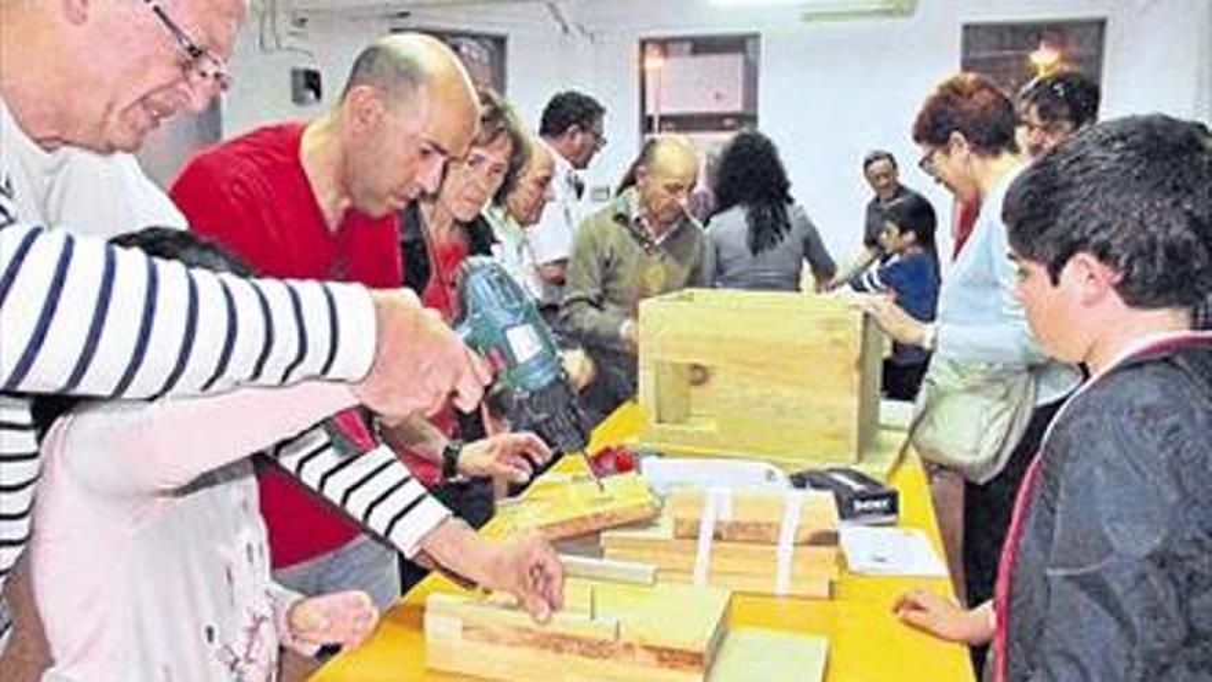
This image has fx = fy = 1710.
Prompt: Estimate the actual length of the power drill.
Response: ~37cm

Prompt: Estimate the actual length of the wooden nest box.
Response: ~38cm

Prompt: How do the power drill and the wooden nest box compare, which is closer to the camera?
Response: The power drill

